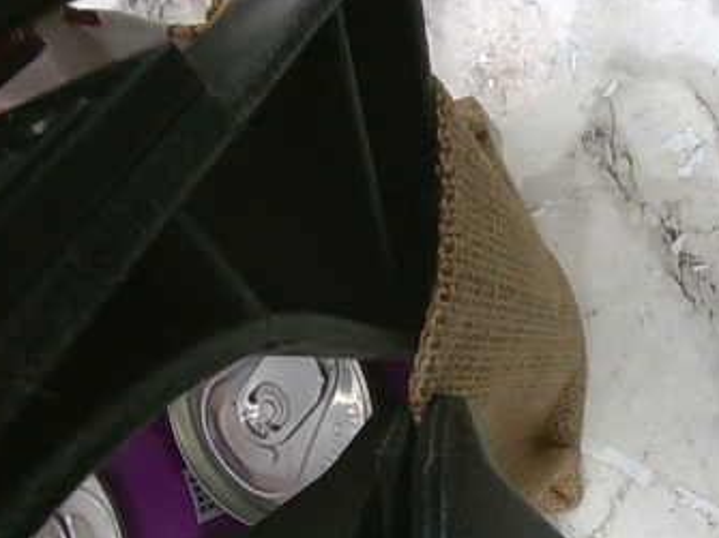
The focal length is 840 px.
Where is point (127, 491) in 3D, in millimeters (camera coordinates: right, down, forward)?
(-51, 50, 193)

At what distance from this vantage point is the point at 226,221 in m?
0.10

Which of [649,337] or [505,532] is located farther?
[649,337]

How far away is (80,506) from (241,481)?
0.04 m

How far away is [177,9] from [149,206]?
0.933 ft

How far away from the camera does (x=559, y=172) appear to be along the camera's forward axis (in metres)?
0.27

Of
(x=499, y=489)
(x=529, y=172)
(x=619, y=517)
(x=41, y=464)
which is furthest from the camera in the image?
(x=529, y=172)

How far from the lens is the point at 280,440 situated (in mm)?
177

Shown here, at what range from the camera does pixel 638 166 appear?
26.0 cm

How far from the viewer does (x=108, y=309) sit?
0.08 meters

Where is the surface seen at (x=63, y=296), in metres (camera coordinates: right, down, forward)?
(-0.024, 0.002, 0.071)

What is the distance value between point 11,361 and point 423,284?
0.272ft

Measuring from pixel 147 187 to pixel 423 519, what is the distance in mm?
44

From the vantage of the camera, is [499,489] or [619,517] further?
[619,517]

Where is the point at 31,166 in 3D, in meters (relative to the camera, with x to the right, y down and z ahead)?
(-0.027, -0.009, 0.075)

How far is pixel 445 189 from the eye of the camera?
13.9 centimetres

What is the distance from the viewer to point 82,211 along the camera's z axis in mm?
74

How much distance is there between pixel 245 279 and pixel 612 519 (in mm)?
196

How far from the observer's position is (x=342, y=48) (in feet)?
0.39

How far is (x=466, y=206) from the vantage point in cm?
14.4

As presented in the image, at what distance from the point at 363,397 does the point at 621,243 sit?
0.13 m

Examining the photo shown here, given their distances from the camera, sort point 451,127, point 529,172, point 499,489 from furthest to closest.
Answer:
point 529,172, point 451,127, point 499,489

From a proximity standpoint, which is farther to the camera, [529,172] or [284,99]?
[529,172]
